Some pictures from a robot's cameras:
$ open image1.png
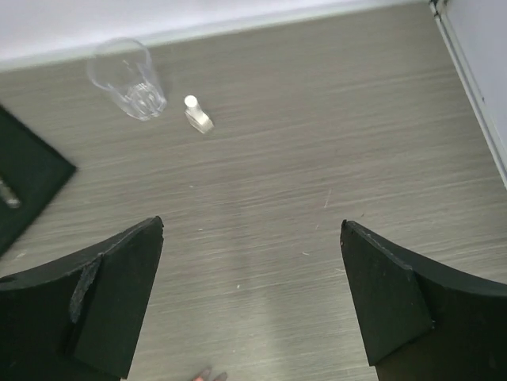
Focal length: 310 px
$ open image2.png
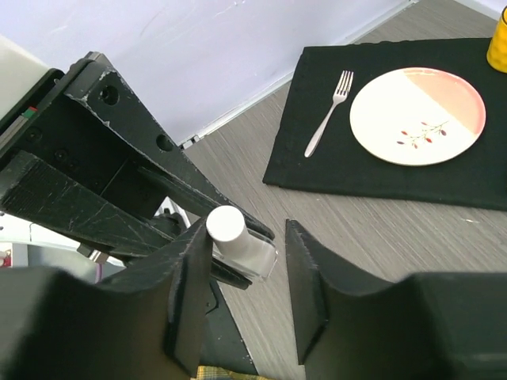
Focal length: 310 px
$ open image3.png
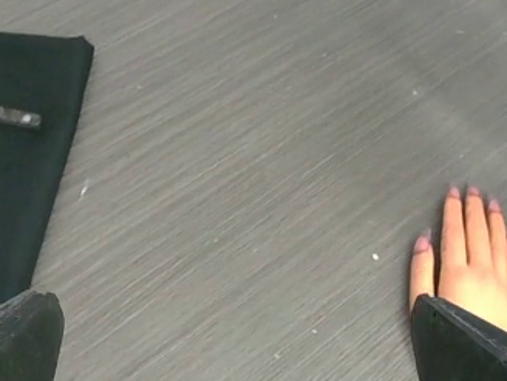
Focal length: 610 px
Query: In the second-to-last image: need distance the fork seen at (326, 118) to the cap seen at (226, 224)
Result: about 0.501 meters
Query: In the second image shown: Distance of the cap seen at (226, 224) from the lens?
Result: about 0.125 meters
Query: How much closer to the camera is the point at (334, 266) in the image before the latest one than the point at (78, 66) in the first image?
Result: 0.437 meters
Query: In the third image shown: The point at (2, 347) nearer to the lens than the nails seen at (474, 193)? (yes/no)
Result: yes
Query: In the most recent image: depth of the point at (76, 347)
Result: about 0.425 meters
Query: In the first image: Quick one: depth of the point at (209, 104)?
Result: about 0.482 meters
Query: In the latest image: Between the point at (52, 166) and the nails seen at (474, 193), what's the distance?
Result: about 0.342 meters
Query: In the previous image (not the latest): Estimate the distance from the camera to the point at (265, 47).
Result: about 0.657 meters
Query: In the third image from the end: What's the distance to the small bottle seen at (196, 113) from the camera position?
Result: about 0.427 meters
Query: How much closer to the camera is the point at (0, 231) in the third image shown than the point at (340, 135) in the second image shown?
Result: 0.105 meters
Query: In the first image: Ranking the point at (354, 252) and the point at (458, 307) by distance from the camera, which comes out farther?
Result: the point at (354, 252)
